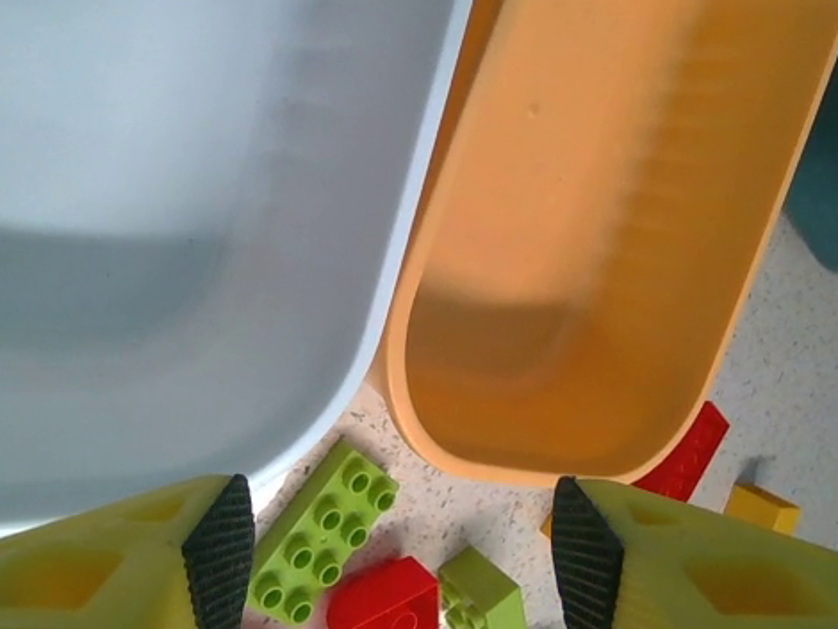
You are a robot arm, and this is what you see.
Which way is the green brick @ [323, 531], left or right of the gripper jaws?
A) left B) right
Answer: A
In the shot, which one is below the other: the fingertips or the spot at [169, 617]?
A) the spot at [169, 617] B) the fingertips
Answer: A
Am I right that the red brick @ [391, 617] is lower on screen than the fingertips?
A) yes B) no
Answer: A
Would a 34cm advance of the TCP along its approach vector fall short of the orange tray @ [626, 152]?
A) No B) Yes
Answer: A
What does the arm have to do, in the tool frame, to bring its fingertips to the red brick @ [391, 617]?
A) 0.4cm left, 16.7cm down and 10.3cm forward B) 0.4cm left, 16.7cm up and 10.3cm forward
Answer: A
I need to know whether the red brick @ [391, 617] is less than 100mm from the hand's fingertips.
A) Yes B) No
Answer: B
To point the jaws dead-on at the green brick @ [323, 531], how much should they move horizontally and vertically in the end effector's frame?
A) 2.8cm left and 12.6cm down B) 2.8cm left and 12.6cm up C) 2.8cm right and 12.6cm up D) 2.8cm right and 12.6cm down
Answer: A
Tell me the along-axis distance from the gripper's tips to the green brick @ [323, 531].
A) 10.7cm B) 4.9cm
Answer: A
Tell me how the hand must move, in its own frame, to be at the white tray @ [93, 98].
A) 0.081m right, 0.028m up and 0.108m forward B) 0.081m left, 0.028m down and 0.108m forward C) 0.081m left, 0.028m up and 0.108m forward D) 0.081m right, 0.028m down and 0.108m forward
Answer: C
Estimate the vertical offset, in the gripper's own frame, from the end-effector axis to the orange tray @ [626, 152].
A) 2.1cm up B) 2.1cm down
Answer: B
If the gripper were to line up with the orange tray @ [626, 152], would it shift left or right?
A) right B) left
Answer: A
